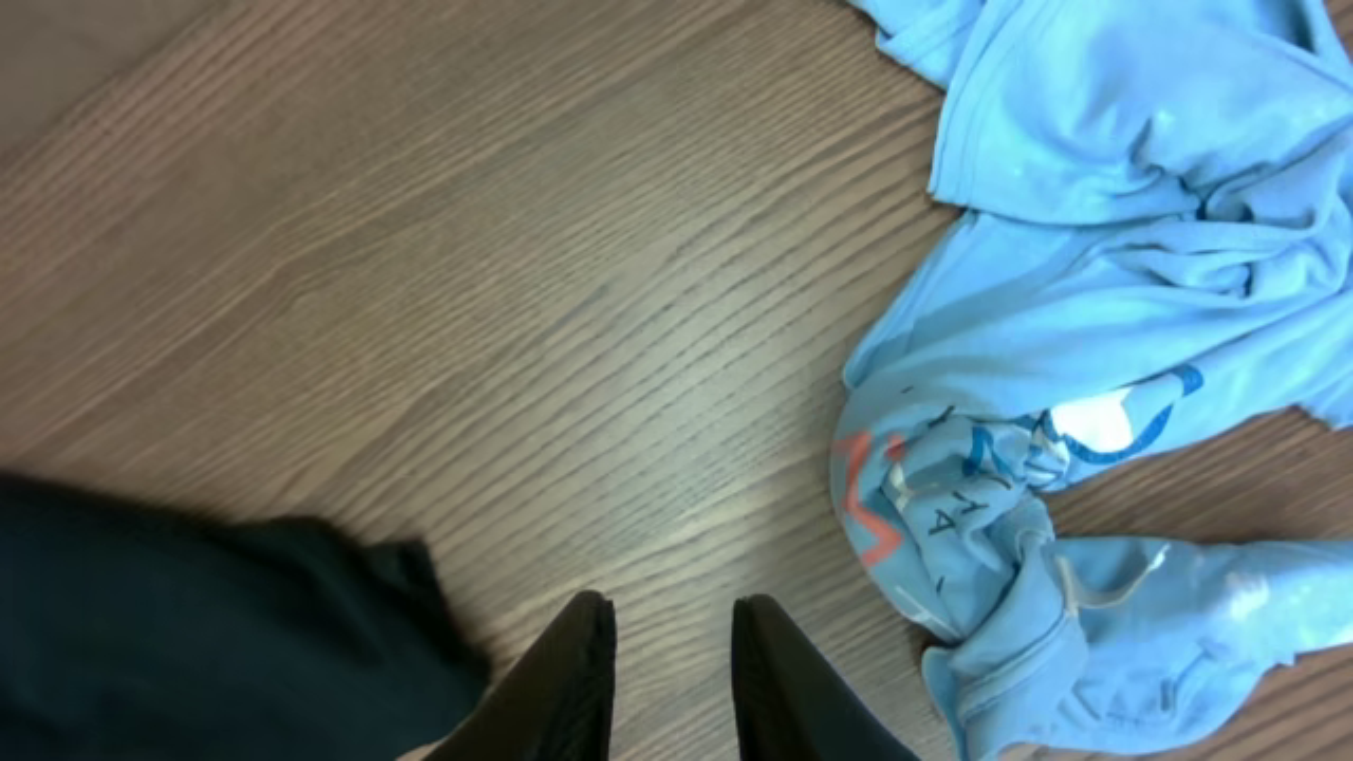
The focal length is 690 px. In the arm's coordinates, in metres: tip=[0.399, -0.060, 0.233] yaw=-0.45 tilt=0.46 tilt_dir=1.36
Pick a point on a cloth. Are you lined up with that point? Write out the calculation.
Cloth: at (1121, 316)
Going straight down, the gripper lands at: (731, 459)
Offset right in the image ~ 0.164 m
Offset up in the image ~ 0.065 m
Image right, in the arm's axes = (cos(yaw), sin(yaw)) = (cos(-0.45), sin(-0.45)) = (0.900, -0.435)
Image up, in the arm's axes = (-sin(yaw), cos(yaw)) = (0.435, 0.900)
Move = offset right * image right + offset up * image up = 0.164 * (0.900, -0.435) + 0.065 * (0.435, 0.900) = (0.176, -0.013) m
New position = tip + move = (0.399, -0.060) + (0.176, -0.013) = (0.575, -0.073) m
Distance to move = sqrt(0.176**2 + (-0.013)**2) = 0.176 m
Lined up (within 0.02 m)? 0.176 >= 0.02, so no
